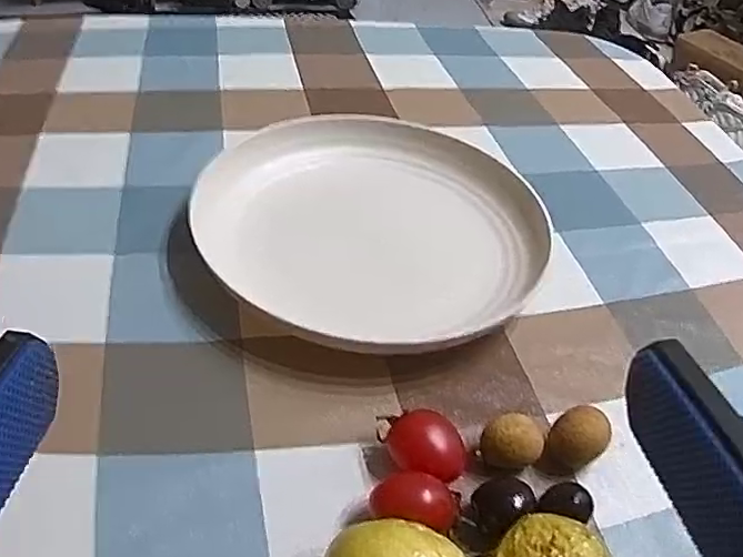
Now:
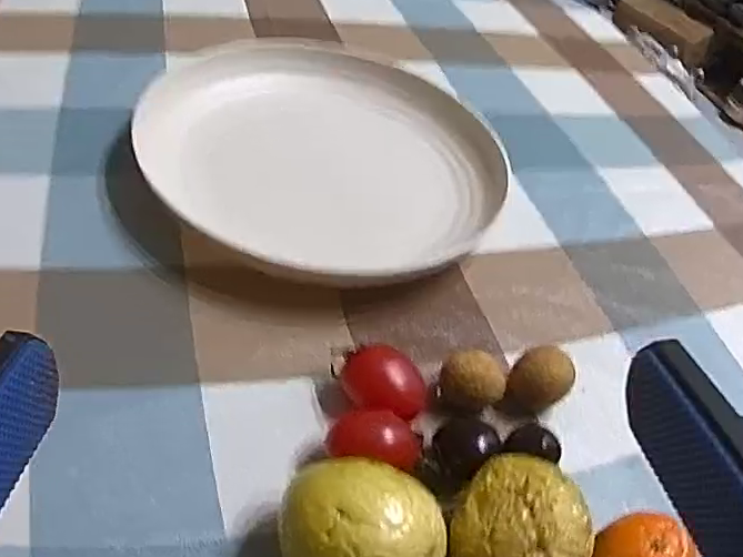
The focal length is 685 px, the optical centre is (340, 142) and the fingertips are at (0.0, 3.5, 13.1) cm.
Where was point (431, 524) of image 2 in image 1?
out of view
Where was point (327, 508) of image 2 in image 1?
out of view
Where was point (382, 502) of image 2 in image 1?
out of view
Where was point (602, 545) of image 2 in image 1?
out of view
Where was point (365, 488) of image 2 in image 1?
[397, 546]
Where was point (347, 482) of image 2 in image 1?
[380, 540]
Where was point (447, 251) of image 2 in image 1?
[492, 315]
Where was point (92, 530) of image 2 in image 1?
out of view
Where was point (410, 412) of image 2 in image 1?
[450, 473]
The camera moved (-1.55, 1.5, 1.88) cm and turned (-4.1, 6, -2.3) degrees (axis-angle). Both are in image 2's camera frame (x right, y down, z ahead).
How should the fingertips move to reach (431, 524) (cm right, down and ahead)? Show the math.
Same point in image 1: out of view, so can't triangulate
Depth ≈ 19.0 cm
Right of the camera ≈ 2.9 cm
Down from the camera ≈ 12.1 cm
Offset = (right, down, depth) - fingertips = (2.9, 12.1, 19.0) - (0.0, 3.5, 13.1) = (2.9, 8.6, 5.9) cm
If I closed now, would that point be between the fingertips? no
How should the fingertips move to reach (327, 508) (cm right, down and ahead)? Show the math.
Same point in image 1: out of view, so can't triangulate
Depth ≈ 18.7 cm
Right of the camera ≈ -0.4 cm
Down from the camera ≈ 11.2 cm
Offset = (right, down, depth) - fingertips = (-0.4, 11.2, 18.7) - (0.0, 3.5, 13.1) = (-0.4, 7.7, 5.6) cm
If I closed now, would that point be between the fingertips? no
